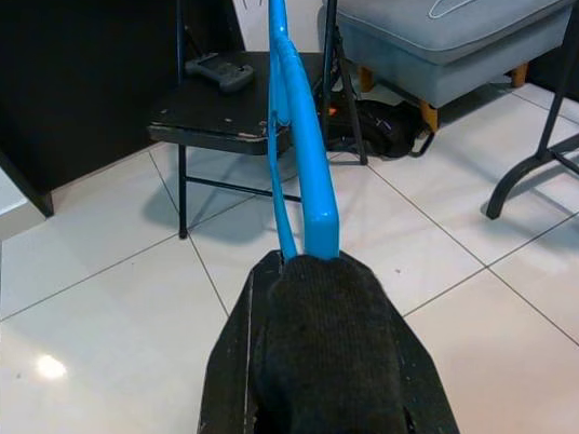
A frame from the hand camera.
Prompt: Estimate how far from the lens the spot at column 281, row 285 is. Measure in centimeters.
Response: 7.1 centimeters

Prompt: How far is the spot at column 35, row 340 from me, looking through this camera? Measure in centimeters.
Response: 107.0 centimeters

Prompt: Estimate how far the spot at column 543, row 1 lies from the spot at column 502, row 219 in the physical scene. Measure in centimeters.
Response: 55.6 centimeters

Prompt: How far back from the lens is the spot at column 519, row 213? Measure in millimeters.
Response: 1078 millimeters

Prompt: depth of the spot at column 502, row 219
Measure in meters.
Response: 1.074 meters

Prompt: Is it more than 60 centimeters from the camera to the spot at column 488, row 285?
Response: yes

